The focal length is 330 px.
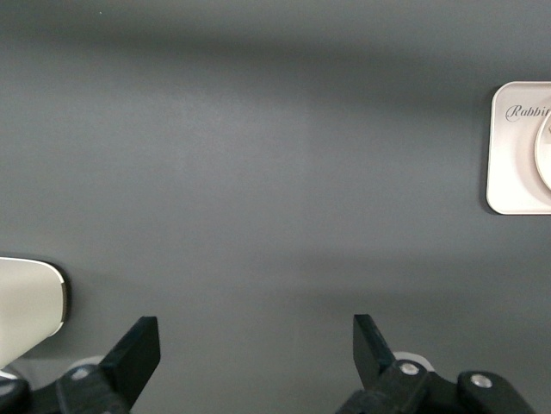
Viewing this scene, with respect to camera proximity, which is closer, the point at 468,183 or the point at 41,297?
the point at 41,297

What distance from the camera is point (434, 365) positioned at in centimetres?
60.5

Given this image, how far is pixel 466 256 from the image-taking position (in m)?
0.586

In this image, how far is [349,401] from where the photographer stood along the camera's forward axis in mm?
85

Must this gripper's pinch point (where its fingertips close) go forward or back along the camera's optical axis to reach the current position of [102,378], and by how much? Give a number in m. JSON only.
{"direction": "back", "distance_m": 0.056}

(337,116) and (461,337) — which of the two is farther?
(461,337)

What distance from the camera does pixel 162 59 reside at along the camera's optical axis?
54.9 cm

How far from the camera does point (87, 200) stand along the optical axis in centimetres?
57.0

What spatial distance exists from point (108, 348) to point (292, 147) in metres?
0.484

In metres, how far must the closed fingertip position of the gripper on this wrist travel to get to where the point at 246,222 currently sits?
0.417

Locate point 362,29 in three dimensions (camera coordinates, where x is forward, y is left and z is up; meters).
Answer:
(0.547, -0.138, 0.299)

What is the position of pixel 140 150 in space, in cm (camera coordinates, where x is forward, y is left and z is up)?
(56.3, 23.3, 10.2)

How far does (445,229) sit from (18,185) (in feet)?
2.431

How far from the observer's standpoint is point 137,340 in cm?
12.9

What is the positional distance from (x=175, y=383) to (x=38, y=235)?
35.7 cm

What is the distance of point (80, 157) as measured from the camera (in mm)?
563

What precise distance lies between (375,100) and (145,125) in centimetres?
39.0

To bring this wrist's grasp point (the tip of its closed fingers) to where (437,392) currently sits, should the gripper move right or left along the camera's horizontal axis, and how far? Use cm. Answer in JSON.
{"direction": "right", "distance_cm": 5.9}

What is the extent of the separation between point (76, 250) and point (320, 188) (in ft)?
1.440

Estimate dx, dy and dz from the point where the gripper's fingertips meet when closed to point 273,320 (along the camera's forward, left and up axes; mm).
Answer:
(430, -2, -133)

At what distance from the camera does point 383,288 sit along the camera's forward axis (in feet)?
1.936

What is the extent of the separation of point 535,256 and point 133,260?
71.0cm

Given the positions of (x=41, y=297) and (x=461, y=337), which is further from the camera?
(x=461, y=337)

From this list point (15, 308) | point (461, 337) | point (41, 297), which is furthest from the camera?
point (461, 337)

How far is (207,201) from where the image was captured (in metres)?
0.572

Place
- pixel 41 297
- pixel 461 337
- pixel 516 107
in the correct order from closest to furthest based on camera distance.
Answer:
pixel 41 297 < pixel 516 107 < pixel 461 337

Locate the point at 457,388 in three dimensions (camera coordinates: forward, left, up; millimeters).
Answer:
(101, -55, -54)
